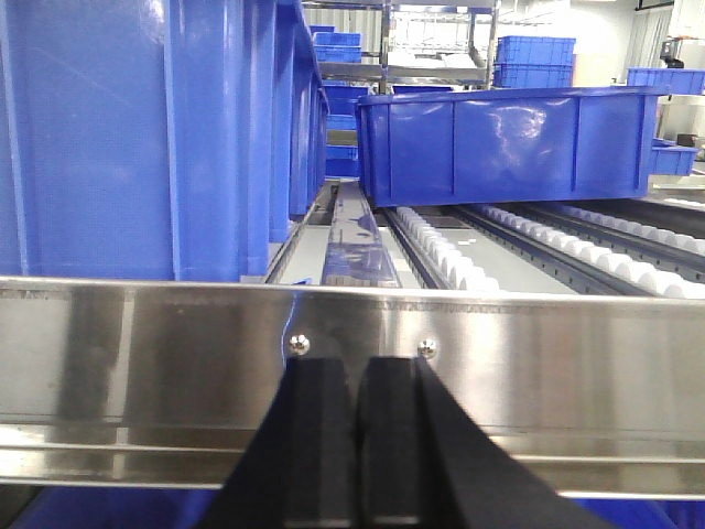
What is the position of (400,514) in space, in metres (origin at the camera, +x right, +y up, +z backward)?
(0.006, -0.034, -0.069)

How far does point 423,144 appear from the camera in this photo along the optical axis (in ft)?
2.772

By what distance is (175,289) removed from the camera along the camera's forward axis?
0.230 m

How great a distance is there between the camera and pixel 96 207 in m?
0.256

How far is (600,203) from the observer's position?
892mm

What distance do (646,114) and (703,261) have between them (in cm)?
35.7

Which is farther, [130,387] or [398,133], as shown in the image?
[398,133]

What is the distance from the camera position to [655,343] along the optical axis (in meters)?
0.242

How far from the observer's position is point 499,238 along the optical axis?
2.459 feet

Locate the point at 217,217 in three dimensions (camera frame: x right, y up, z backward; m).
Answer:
(-0.066, 0.014, -0.266)

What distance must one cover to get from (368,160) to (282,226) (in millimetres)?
379

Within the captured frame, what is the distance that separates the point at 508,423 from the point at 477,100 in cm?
67.2

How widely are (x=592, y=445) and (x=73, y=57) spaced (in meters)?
0.288

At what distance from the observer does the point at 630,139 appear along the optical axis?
2.736ft

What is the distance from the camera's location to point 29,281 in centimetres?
22.6

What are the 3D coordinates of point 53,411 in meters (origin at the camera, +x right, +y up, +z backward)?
(-0.129, -0.071, -0.236)

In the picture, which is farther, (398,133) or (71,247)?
(398,133)

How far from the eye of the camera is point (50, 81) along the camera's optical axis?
241mm

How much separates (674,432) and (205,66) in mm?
268

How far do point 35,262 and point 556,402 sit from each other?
24.9cm
